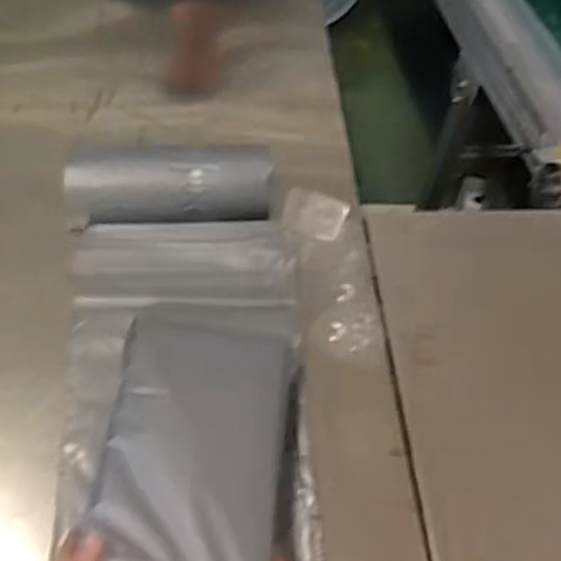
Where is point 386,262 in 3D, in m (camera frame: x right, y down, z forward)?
(0.135, -0.023, 0.849)

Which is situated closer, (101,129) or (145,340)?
(145,340)

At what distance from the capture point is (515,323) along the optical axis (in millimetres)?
991

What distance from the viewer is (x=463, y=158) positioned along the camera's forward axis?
1.397m

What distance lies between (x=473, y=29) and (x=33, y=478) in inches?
40.19

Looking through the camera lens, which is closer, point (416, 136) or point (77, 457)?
point (77, 457)

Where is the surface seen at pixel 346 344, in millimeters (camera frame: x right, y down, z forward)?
(79, 77, 798)

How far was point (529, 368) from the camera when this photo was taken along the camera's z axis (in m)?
0.987

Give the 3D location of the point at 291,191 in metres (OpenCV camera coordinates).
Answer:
(0.014, -0.120, 0.871)

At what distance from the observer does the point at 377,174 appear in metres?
2.251

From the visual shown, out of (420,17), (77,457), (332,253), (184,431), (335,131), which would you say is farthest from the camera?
(420,17)

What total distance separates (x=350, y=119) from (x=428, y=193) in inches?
31.68

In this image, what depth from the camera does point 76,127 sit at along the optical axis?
0.900 metres

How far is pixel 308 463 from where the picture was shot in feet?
2.326

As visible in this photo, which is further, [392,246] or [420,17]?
[420,17]

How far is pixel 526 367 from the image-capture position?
988 mm

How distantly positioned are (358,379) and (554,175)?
0.434 metres

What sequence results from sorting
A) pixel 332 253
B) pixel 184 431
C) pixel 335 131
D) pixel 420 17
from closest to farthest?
pixel 184 431
pixel 332 253
pixel 335 131
pixel 420 17

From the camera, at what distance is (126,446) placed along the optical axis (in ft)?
1.915

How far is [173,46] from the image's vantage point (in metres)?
1.637

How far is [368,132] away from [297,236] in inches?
56.56

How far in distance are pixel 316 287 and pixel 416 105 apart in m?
1.443

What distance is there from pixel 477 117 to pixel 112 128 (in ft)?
2.539
